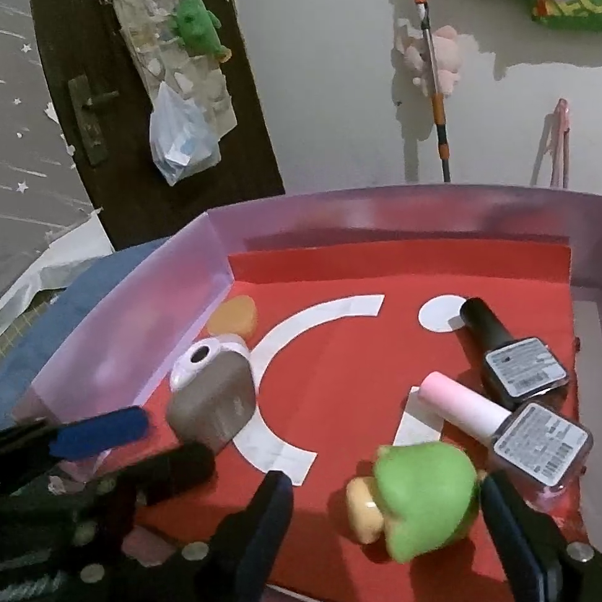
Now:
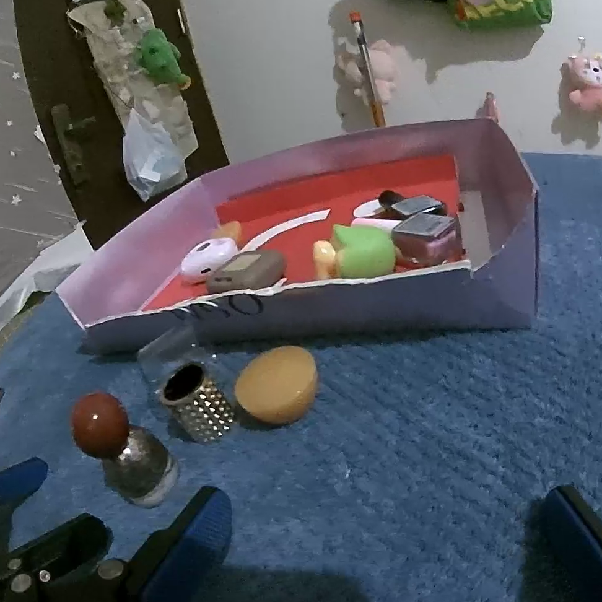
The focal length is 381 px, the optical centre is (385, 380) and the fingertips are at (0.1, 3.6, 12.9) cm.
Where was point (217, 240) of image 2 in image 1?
[220, 344]
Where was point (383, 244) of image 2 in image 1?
[465, 491]
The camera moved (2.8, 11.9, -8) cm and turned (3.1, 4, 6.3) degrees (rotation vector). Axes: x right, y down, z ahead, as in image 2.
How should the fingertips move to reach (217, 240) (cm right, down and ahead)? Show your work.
In image 1: (220, 344)
Lens distortion: too large to triangulate
Depth ≈ 28.0 cm
Right of the camera ≈ -14.0 cm
Down from the camera ≈ -11.7 cm
Offset = (right, down, depth) − fingertips = (-14.0, -11.7, 28.0) − (0.1, 3.6, 12.9) = (-14.1, -15.3, 15.1) cm
Would the fingertips close on that exact spot? no
